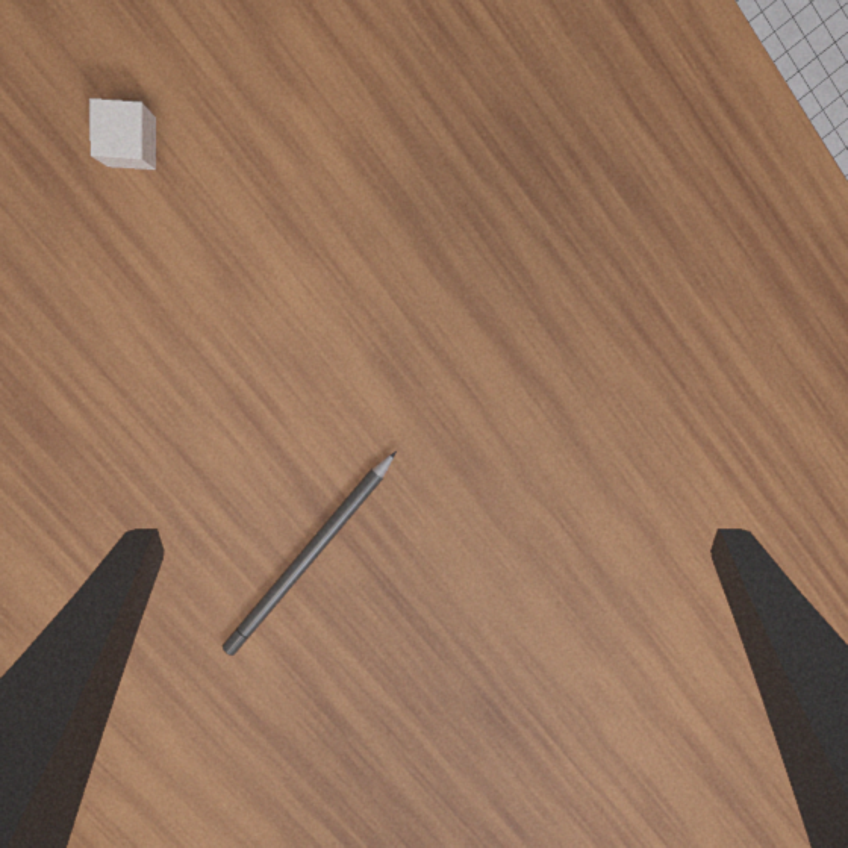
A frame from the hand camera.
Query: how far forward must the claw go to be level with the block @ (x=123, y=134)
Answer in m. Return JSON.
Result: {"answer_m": 0.274}
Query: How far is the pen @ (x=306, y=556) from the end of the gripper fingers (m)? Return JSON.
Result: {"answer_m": 0.301}
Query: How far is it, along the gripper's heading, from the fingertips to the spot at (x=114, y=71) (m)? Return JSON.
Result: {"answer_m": 0.313}
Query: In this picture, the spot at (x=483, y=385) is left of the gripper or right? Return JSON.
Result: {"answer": "right"}
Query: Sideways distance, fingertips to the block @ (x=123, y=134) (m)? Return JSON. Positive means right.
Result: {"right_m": -0.142}
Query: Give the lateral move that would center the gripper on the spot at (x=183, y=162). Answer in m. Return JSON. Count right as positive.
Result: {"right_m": -0.124}
